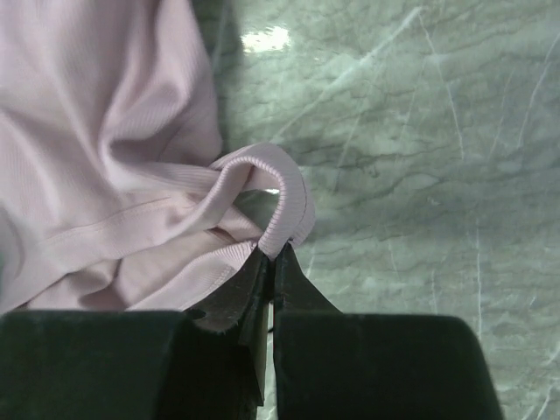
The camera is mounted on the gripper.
Operator: Say whether the spot at 67,94 is located less than 6 cm from the camera that shot this.
[A] Yes
[B] No
Robot: [B]
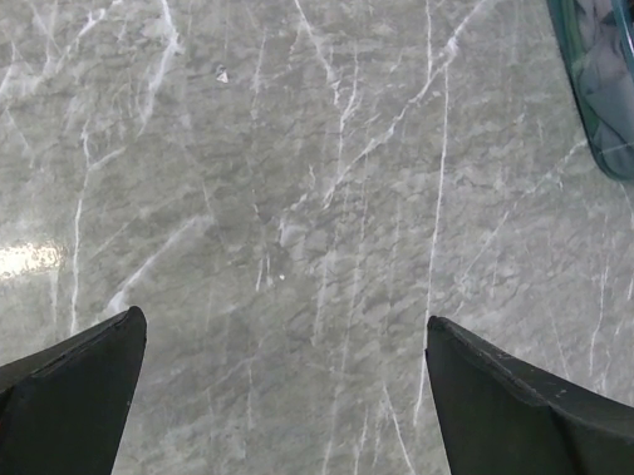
Operator: Say whether the spot at 468,41 is located less than 30 cm from the camera that shot this.
[A] Yes
[B] No
Robot: [B]
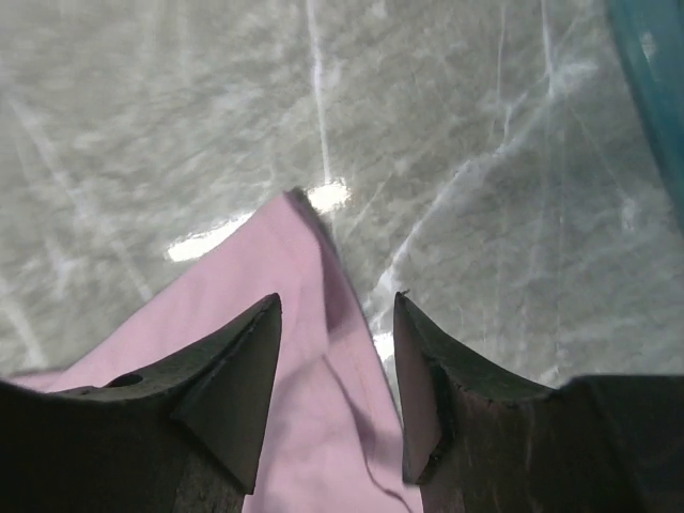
Operator: Say whether the spot at 237,312 is located less than 60 cm from the camera that shot this.
[A] No
[B] Yes
Robot: [B]
